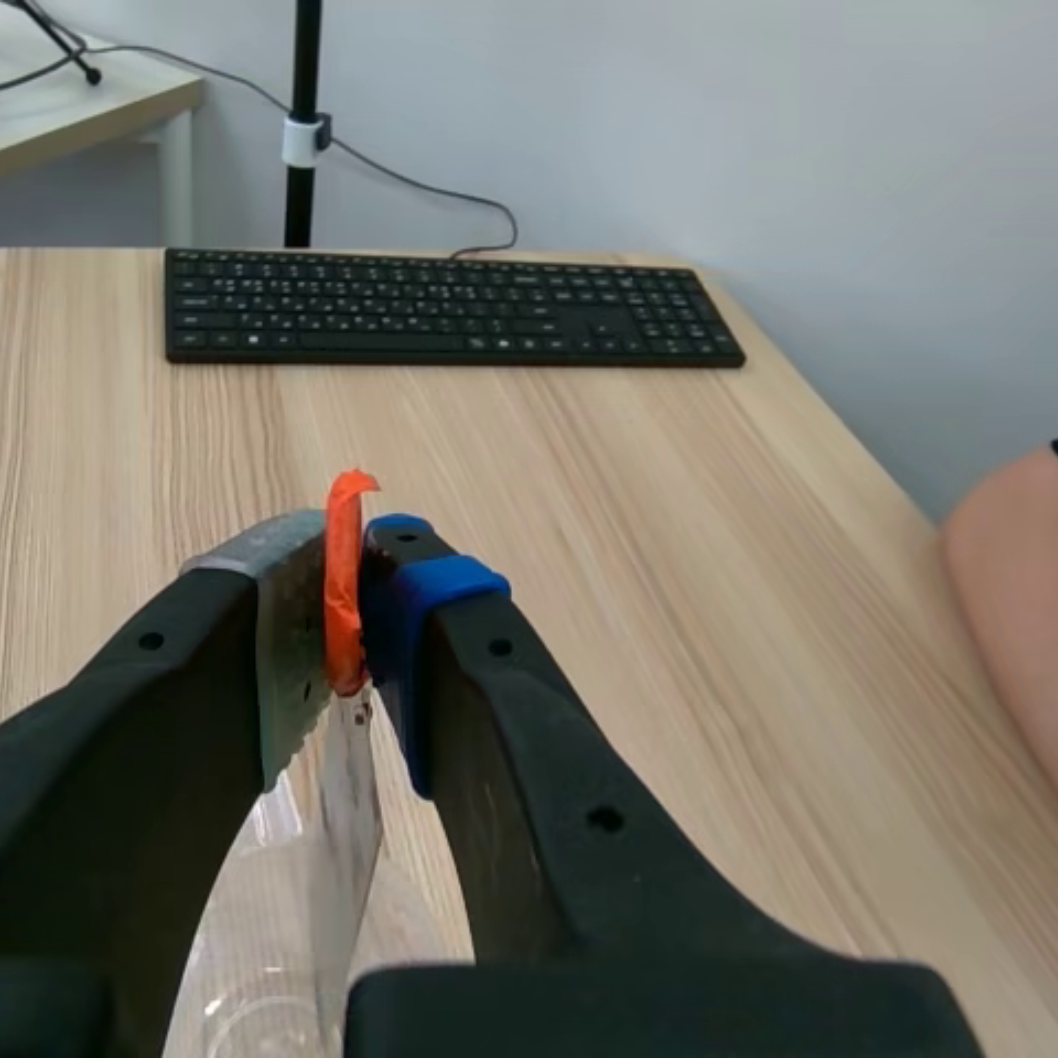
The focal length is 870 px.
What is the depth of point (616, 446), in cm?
55.7
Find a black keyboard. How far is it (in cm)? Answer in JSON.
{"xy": [241, 307], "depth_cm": 57.5}
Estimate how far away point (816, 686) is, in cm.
44.1
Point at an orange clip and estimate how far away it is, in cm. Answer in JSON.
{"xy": [344, 666], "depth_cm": 11.9}
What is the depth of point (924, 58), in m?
0.585
